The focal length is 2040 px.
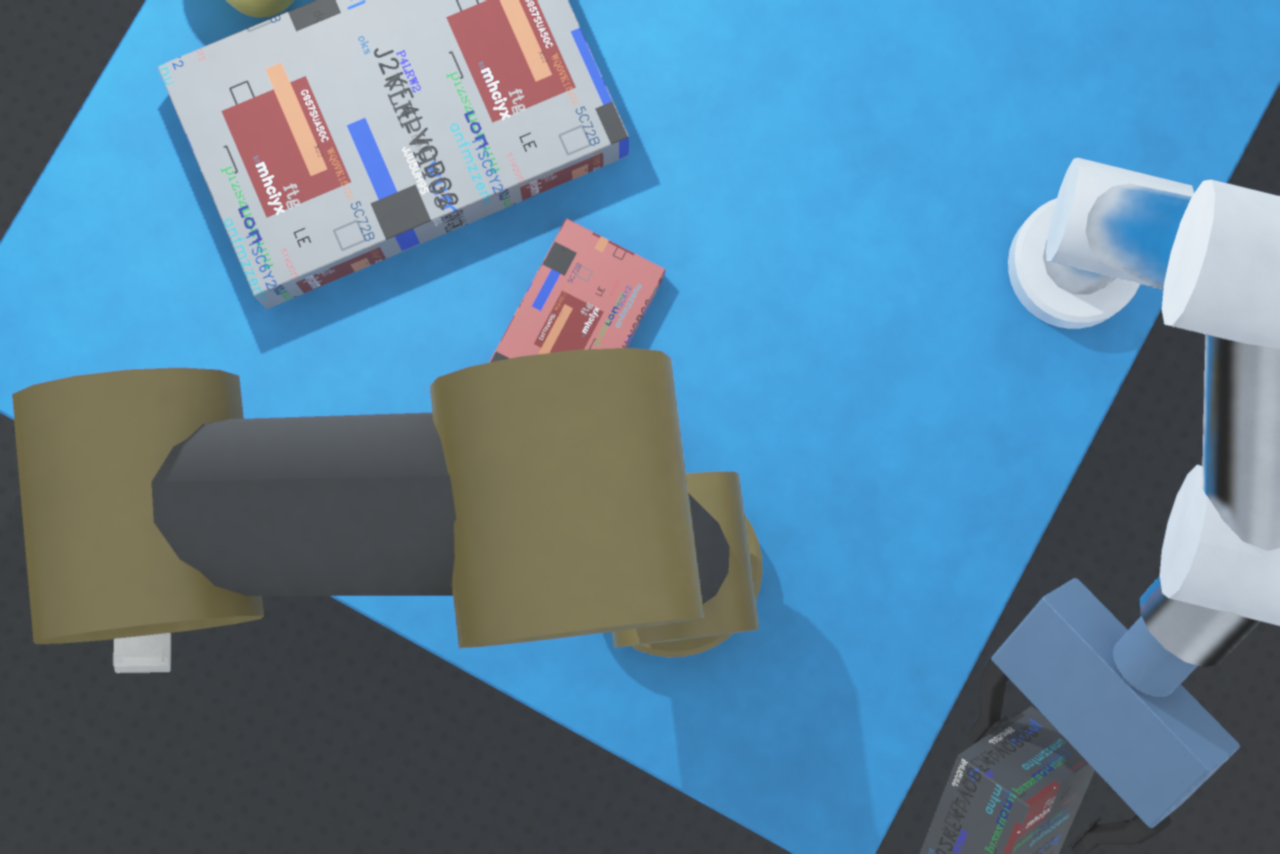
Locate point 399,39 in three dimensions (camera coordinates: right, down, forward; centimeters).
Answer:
(-18.3, -29.4, 155.0)

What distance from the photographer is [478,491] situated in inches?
32.21

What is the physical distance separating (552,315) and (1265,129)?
1.121 meters

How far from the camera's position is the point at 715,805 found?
5.057 feet

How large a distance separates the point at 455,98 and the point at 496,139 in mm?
45

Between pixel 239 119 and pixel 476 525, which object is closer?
pixel 476 525

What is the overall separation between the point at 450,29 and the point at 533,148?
4.42 inches

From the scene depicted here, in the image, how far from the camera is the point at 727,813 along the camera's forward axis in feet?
5.055

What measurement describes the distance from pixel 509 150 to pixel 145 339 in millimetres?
319

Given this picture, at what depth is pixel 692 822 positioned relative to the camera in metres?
2.222

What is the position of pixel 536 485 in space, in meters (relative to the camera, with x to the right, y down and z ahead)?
(-0.041, 0.023, 0.806)

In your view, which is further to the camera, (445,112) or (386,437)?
(445,112)

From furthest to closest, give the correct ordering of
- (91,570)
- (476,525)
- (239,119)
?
(239,119), (91,570), (476,525)

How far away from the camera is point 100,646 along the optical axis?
223.6 cm

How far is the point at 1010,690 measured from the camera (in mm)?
2244

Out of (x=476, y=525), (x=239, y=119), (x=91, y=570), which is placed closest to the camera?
(x=476, y=525)

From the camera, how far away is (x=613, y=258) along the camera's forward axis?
5.137 feet

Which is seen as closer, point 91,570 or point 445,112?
point 91,570

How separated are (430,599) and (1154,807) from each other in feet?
1.945

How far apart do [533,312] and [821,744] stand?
0.395 meters

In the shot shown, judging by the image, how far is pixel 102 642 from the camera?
223.7 centimetres

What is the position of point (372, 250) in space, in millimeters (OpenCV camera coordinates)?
(-203, -134, 1545)

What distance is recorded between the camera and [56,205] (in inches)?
62.61
